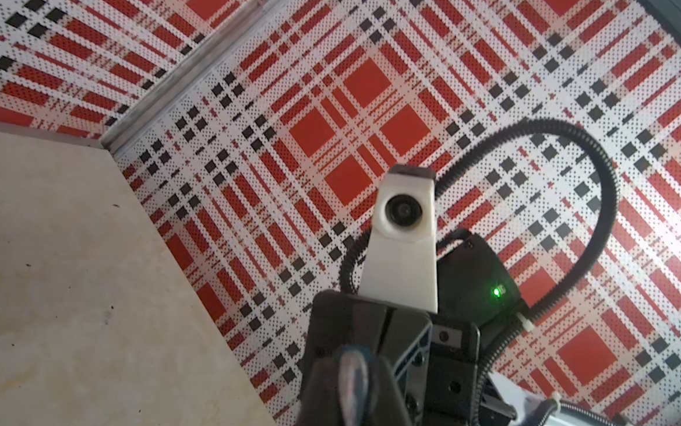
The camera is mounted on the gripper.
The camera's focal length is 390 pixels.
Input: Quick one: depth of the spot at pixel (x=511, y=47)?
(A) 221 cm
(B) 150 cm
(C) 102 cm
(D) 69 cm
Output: (D)
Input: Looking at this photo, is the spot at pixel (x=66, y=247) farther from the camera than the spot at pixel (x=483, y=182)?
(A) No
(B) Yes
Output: (A)
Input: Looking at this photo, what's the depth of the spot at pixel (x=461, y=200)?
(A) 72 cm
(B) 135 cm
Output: (A)
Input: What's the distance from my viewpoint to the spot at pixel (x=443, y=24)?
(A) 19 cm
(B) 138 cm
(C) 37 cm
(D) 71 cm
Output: (D)
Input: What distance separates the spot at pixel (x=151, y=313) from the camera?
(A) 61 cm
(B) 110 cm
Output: (A)
